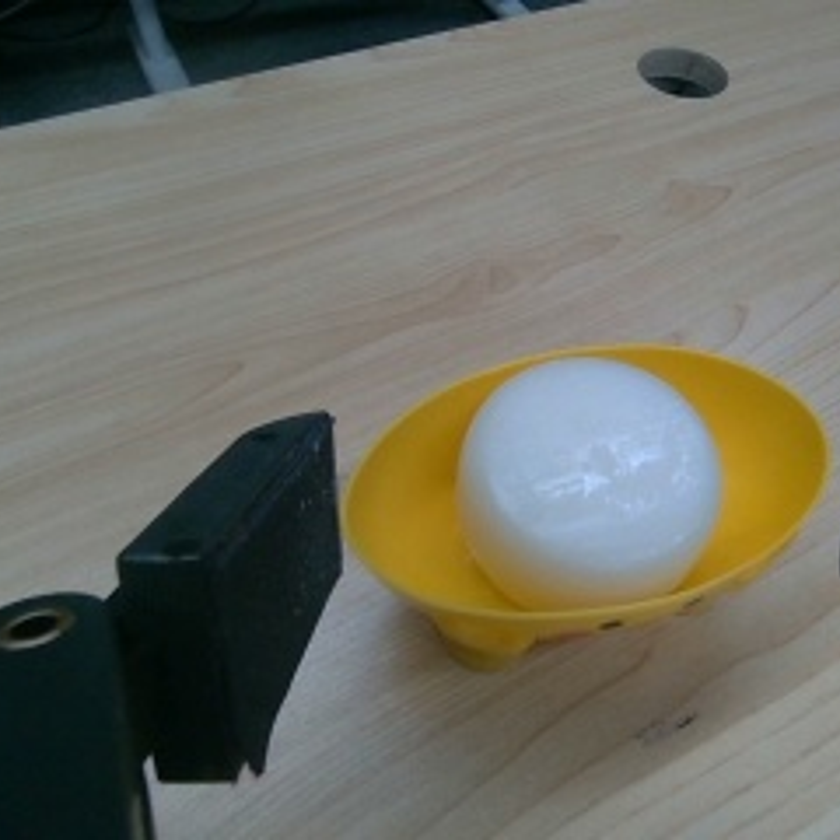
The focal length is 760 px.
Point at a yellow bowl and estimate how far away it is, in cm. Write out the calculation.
Location: (400, 526)
Edges: (362, 559), (816, 418)
Size in the image = √((816 − 362)² + (559 − 418)²) = 475 px
Physical size ≈ 12.6 cm
Depth = focal length × physical size / size in the image = 760 × 12.6 / 475 = 20.2 cm
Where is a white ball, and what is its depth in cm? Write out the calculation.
Location: (586, 491)
Edges: (460, 483), (719, 483)
Size in the image = 719 − 460 = 259 px
Physical size ≈ 6.2 cm
Depth = focal length × physical size / size in the image = 760 × 6.2 / 259 = 18.2 cm
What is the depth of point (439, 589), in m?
0.191
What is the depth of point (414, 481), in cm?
19.9
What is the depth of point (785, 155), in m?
0.372
